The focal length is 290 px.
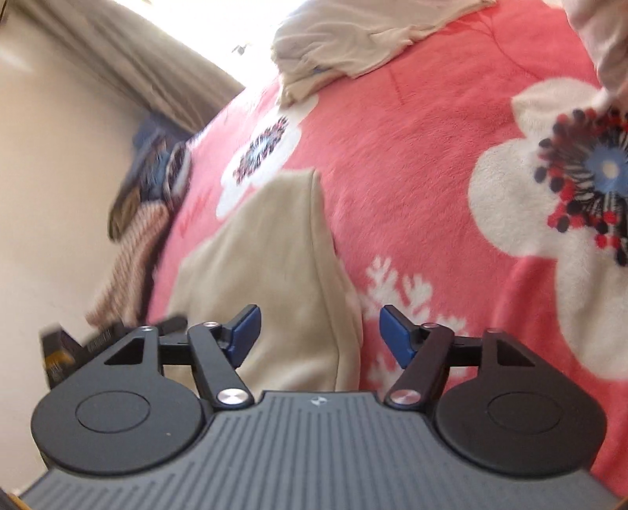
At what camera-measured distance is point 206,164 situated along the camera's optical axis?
0.69 m

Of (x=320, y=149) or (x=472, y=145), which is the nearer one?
(x=472, y=145)

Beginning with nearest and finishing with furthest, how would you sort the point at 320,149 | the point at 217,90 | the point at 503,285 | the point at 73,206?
the point at 503,285, the point at 320,149, the point at 73,206, the point at 217,90

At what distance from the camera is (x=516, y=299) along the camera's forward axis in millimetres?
140

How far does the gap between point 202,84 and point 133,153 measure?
67.4 centimetres

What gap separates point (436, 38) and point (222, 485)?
1.501ft

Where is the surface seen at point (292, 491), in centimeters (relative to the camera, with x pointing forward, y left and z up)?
(3.4, 0.5, -3.8)

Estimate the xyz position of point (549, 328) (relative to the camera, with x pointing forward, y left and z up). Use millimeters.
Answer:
(120, -123, -44)

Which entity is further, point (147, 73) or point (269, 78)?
point (147, 73)

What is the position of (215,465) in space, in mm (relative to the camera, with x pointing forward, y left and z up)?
(37, 18, -38)

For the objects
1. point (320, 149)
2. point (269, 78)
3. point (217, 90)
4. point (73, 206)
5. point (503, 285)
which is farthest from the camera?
point (217, 90)

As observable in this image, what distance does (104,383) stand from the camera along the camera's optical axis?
0.166 feet

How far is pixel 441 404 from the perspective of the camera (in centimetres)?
5.3

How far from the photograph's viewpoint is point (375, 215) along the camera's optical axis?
9.56 inches

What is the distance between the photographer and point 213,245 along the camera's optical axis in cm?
26.9

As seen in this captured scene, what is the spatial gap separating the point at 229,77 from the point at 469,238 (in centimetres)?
189.0

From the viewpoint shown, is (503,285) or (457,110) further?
(457,110)

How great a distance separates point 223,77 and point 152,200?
1302 mm

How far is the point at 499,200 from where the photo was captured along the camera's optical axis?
0.17 metres

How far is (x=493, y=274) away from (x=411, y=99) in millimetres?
217

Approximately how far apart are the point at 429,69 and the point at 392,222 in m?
0.21

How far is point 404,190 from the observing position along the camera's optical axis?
0.23m

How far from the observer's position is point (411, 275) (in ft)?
0.65
